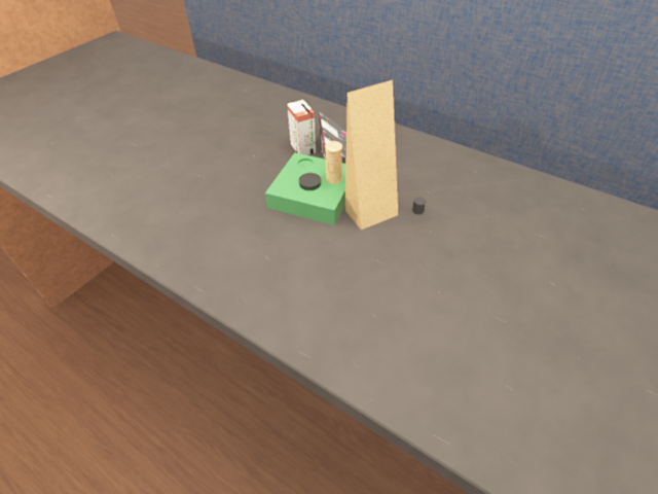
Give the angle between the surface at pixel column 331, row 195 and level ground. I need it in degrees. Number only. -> 0
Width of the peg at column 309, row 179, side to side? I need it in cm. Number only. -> 3
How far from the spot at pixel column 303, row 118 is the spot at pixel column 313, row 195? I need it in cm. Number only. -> 15
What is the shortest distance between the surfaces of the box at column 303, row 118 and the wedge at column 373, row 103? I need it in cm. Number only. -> 15
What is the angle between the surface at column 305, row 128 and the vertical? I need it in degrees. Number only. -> 0
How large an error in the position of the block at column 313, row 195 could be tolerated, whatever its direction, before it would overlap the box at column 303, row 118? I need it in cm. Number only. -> 3
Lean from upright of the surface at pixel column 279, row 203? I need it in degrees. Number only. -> 0
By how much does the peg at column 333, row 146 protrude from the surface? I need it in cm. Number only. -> 6
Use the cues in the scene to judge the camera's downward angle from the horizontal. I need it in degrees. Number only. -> 47
